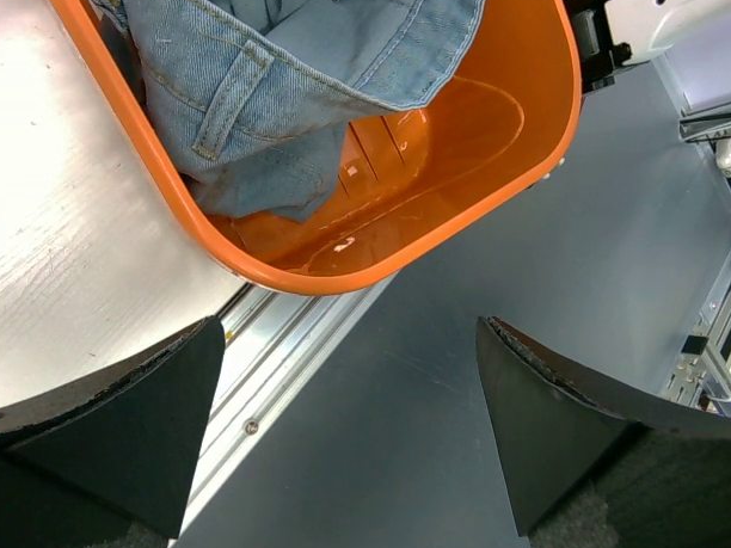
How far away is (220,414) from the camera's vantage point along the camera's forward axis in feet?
1.184

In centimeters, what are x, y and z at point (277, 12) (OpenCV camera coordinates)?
(-5.7, -16.9, 30.1)

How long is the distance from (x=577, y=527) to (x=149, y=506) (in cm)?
8.6

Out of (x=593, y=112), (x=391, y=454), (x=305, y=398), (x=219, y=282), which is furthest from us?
(x=593, y=112)

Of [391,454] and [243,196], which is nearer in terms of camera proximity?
[243,196]

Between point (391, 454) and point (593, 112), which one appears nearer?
point (391, 454)

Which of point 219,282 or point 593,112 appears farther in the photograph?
point 593,112

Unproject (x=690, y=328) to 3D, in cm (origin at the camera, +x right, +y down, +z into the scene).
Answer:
(48.2, 8.1, 68.6)

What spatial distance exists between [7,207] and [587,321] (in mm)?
580

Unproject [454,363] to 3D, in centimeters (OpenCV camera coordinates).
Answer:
(8.9, 9.0, 47.2)

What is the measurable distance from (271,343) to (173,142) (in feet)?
0.667

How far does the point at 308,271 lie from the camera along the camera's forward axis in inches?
9.77

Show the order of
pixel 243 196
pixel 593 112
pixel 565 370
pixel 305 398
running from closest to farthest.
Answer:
1. pixel 565 370
2. pixel 243 196
3. pixel 305 398
4. pixel 593 112

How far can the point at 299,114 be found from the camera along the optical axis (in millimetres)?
215

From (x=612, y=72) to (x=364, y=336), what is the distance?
292mm

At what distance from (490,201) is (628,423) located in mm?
216

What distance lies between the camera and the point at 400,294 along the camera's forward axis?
0.442 m

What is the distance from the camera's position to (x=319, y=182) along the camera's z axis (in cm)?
33.0

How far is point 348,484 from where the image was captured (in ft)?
1.357

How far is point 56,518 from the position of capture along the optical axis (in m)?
0.071

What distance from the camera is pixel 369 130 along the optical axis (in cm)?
40.0

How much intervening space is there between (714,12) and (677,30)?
0.021 metres

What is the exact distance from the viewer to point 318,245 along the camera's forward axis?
1.176 ft
